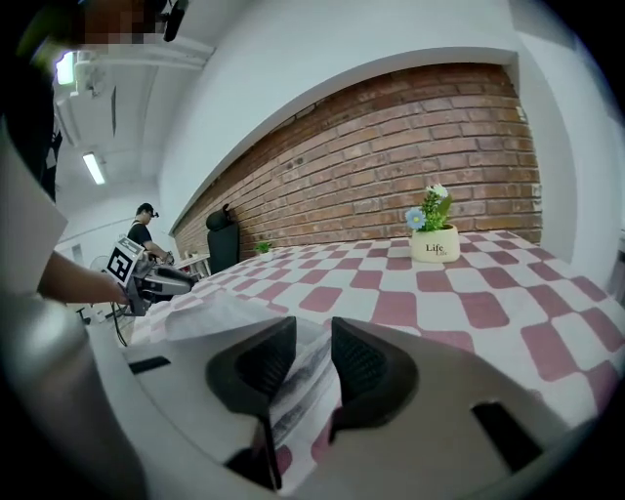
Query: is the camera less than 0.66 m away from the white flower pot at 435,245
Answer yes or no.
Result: yes
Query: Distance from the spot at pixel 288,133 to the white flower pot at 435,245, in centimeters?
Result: approximately 82.7 cm
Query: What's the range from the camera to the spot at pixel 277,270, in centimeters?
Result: approximately 50.2 cm
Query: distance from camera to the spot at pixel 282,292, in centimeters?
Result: approximately 34.2 cm
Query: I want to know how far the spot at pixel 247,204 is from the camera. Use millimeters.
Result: approximately 1001 mm
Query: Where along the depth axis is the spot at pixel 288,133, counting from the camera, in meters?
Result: approximately 0.672 m
